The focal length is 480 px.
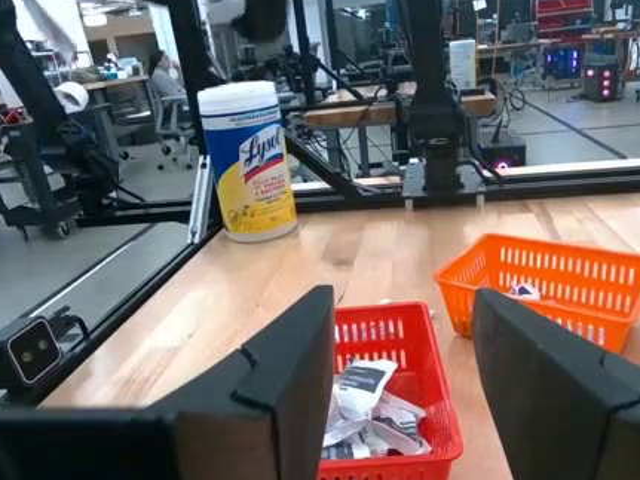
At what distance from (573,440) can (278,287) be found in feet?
1.73

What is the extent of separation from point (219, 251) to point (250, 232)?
0.05 m

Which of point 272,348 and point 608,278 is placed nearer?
point 272,348

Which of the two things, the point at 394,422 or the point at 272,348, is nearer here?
the point at 272,348

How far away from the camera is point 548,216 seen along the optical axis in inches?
26.63

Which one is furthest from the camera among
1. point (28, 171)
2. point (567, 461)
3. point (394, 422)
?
point (28, 171)

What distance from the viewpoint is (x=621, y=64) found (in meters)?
3.96

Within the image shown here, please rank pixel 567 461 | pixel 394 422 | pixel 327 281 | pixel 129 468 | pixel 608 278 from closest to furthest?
pixel 129 468 → pixel 567 461 → pixel 394 422 → pixel 608 278 → pixel 327 281

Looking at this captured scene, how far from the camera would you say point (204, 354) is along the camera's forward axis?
0.47m

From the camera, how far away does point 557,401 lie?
0.213ft

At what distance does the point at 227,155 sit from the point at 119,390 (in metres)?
0.35

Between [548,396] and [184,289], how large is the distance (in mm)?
587

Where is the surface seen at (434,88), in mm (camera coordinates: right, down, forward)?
(158, -209, 652)

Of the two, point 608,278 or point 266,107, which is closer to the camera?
point 608,278

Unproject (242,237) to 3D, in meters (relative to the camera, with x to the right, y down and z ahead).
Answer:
(-0.114, -0.004, 0.727)

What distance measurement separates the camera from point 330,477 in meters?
0.24

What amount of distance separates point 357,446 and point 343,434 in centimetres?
1.2

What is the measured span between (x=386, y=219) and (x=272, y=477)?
2.307ft

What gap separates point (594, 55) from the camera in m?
4.00

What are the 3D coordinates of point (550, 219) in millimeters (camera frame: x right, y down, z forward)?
(330, -30, 663)

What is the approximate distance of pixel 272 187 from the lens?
705mm

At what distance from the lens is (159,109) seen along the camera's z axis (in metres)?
4.07

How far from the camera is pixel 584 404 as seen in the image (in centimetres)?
5.8
